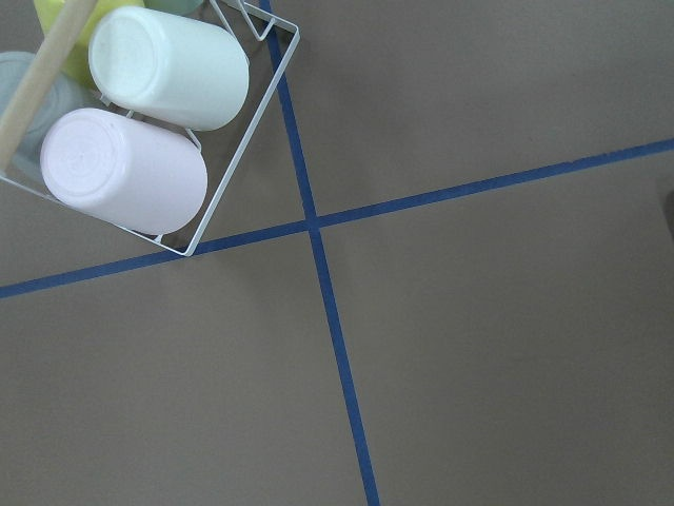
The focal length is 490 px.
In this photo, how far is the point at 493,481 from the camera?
40.7 cm

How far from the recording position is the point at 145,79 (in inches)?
11.13

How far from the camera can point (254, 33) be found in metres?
0.437

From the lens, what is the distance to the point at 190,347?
420 mm

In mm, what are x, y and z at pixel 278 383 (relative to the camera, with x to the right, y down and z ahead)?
(-50, 108, 417)

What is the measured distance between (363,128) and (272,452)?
29.1 centimetres

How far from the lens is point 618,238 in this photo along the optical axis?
0.424 metres

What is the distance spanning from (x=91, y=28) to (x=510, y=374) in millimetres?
398

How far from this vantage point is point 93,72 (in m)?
0.286

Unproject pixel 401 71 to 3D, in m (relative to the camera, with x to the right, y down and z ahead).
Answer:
(0.058, -0.166, 0.442)

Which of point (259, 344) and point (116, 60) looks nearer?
point (116, 60)

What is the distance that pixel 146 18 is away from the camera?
27.6cm

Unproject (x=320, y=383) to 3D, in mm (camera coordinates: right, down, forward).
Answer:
(-14, 108, 416)

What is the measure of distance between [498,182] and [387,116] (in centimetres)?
11.5

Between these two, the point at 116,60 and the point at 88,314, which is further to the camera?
the point at 88,314

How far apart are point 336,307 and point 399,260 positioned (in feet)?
0.223

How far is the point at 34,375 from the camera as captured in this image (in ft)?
1.378

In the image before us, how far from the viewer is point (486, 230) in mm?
427

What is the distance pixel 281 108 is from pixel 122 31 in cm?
17.7

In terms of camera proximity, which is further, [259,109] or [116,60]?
[259,109]

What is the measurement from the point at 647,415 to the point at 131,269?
0.457m
